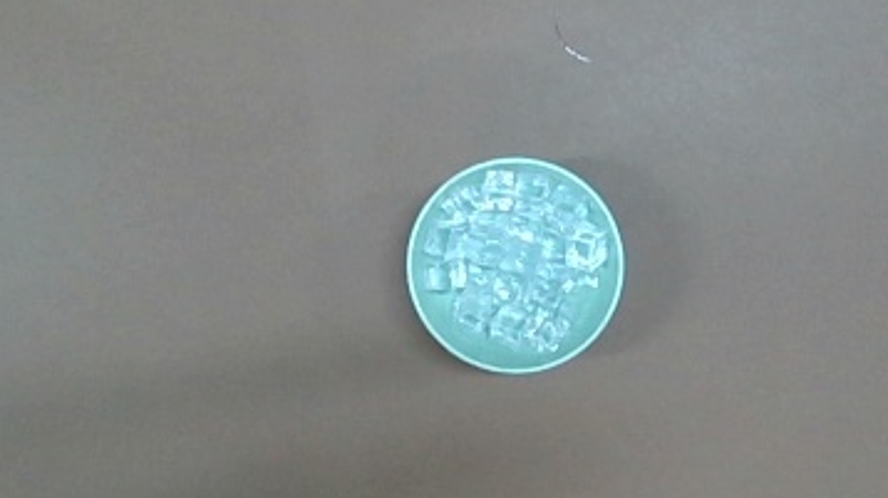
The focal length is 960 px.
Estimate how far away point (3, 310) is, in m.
0.644
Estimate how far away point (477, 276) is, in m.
0.606
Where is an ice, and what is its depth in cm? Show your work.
Location: (514, 256)
Edge pixels: (477, 335), (551, 176)
Span in the image = √((551 − 477)² + (335 − 176)²) = 175 px
Real span ≈ 11.1 cm
Distance = focal length × real span ÷ span in the image = 960 × 11.1 ÷ 175 = 60.9 cm
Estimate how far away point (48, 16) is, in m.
0.623
